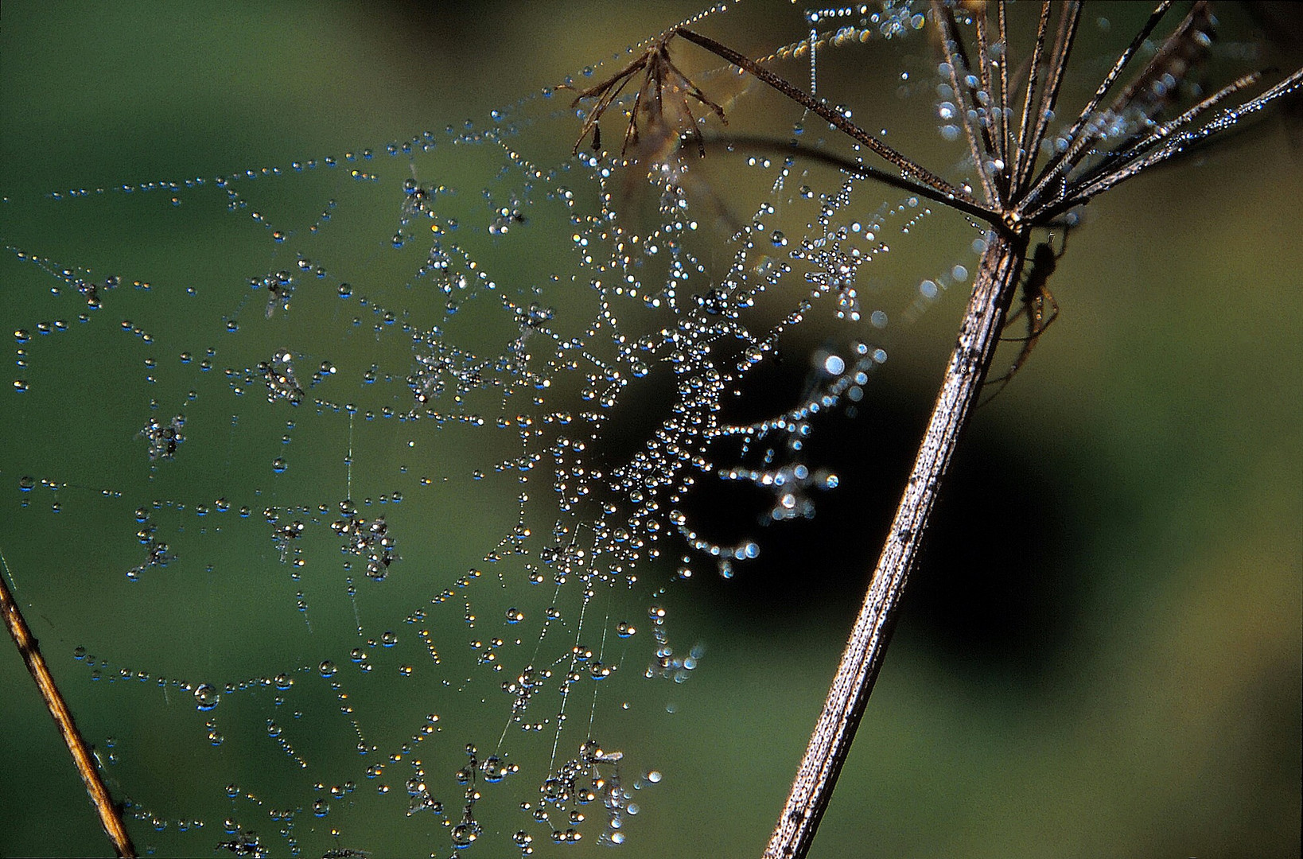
How long is the thin twig near (831, 118) physically? Report lengths in millimetres. 32
How far does the spider near (1032, 308) extend at its longest? Report lengths in millimetres. 19
Ignore everything else; how wide is the dried flower remnant near (649, 104)? Report lengths in millimetres. 13
How far away does the spider near (1032, 308) sit from the point where this was shot? Report lengths in millimetres. 95
How far off is the thin twig near (831, 118) from whoever took this picture? Report lengths in millimetres. 78
